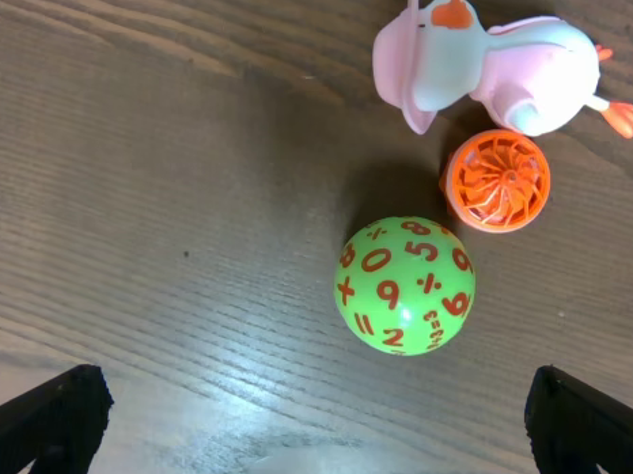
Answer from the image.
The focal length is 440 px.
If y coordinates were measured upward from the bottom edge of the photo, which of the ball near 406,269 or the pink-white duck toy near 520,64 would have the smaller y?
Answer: the ball
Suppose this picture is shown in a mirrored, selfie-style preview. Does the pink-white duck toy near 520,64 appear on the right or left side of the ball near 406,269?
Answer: left
